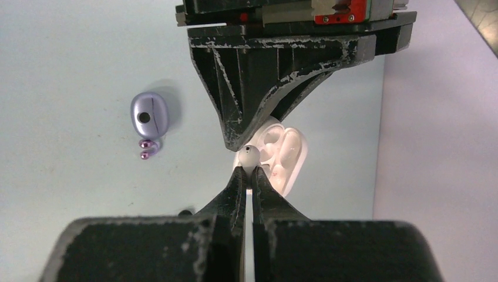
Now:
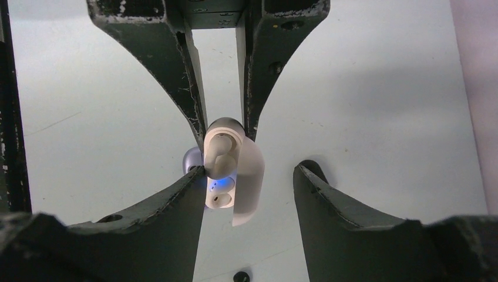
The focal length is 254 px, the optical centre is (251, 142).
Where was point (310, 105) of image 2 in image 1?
hidden
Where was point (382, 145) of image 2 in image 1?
[315, 105]
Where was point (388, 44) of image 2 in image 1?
hidden
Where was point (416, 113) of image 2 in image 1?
[346, 80]
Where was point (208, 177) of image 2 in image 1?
moved
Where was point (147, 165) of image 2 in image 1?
[87, 107]
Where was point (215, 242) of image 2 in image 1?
[161, 185]
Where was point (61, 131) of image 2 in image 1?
out of view
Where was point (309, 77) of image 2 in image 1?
hidden
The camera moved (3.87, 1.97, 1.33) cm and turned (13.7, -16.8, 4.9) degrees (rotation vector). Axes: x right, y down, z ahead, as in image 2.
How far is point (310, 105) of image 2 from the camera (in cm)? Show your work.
In image 1: hidden, so can't triangulate
Depth ≈ 39.9 cm
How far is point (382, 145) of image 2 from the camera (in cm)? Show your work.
In image 1: (315, 105)
Lens distortion: small
With the camera's turn undone = (315, 105) rotated by (-13.7, 16.8, -4.9) degrees = (401, 156)
Parallax in x = 401 - 382 = 19 px
Pixels from centre = 401 - 251 = 150 px
Depth = (focal length * move right - pixels from centre * move ahead) / parallax = (254 * 3.87 - 150 * 1.33) / 19 = (982.98 - 199.5) / 19 = 783.48 / 19 = 41.2 cm
